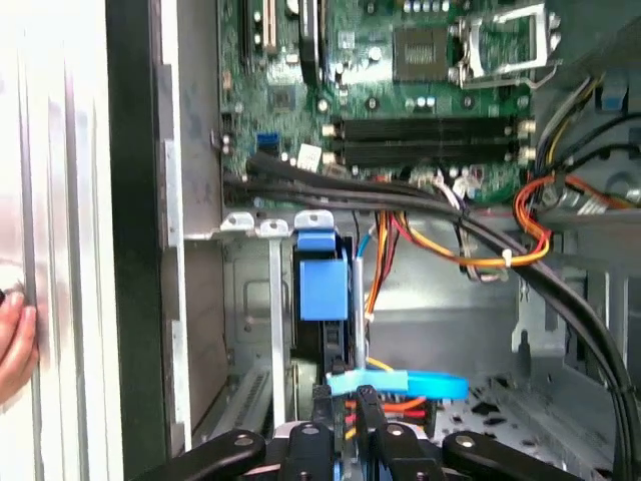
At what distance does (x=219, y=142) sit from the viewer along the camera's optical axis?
31.0cm

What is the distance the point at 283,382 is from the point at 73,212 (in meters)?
0.267

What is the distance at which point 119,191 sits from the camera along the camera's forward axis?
6.31 inches

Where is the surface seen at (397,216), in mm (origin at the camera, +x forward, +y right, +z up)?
(259, 50, 18)

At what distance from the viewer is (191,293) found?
251mm

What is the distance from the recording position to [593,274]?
0.242 m

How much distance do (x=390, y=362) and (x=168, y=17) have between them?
0.287 m

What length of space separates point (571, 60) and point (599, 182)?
0.106m

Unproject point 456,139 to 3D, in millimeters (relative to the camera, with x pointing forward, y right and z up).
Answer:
(306, 105, 81)

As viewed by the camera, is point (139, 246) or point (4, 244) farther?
point (4, 244)

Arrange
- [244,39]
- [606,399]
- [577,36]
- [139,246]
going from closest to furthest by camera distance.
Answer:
[139,246] → [606,399] → [577,36] → [244,39]

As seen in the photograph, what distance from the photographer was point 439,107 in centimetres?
31.0

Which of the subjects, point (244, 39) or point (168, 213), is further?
point (244, 39)

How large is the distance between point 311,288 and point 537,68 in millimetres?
251

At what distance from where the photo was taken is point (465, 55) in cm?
30.5

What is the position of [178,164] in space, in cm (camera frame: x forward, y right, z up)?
(16.7, -6.0, 3.4)

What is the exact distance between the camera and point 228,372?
12.73 inches

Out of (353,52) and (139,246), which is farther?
(353,52)

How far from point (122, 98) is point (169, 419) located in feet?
0.441

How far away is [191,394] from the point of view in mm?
230

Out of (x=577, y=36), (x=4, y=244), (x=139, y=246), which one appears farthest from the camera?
(x=4, y=244)

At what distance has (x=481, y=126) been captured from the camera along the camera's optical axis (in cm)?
30.5

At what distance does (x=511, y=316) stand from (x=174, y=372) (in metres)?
0.277
